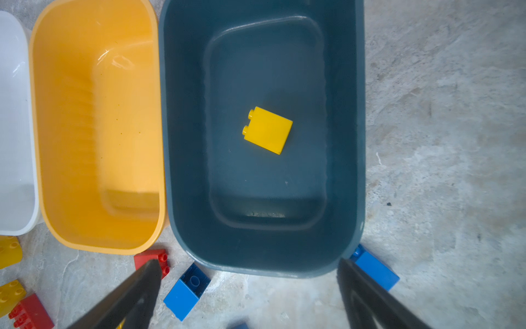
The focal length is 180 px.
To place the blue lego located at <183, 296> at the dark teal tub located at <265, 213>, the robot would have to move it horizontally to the right in the image.
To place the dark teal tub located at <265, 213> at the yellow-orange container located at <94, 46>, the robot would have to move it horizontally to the left in the image.
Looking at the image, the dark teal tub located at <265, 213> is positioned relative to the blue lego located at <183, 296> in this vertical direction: up.
